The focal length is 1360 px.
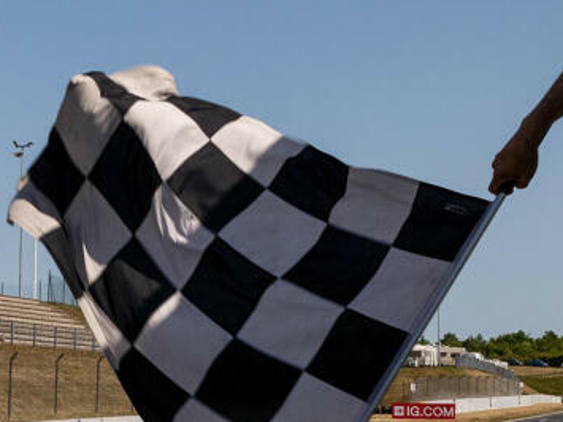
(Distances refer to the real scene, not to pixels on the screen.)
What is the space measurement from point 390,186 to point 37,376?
49968 mm

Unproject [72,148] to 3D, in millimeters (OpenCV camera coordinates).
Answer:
(-689, -206, 4451)

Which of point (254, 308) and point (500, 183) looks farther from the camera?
point (254, 308)

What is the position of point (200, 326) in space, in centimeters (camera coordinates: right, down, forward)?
(-23, 33, 385)

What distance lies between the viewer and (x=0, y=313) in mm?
66809

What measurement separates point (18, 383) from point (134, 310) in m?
47.6

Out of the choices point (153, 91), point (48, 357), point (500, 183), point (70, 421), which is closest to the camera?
point (500, 183)

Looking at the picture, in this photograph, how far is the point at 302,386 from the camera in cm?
368

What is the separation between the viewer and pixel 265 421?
3.70 metres

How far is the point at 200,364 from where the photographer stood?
3816 millimetres

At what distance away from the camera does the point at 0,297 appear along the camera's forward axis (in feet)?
231

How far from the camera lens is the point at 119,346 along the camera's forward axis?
396 centimetres

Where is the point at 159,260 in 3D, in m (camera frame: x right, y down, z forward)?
(-0.36, 0.15, 4.05)

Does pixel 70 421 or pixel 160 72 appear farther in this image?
pixel 70 421

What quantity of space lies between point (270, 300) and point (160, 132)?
0.74 metres

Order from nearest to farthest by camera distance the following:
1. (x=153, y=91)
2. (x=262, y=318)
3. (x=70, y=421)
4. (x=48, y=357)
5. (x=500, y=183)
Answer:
(x=500, y=183) → (x=262, y=318) → (x=153, y=91) → (x=70, y=421) → (x=48, y=357)

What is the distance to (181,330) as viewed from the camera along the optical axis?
12.7ft

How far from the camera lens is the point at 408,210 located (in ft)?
12.7

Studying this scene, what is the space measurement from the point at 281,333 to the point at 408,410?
6394 cm

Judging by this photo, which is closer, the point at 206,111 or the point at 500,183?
the point at 500,183

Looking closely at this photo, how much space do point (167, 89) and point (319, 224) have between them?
945 mm

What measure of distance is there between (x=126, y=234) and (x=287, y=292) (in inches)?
24.8

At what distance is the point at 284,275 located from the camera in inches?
152
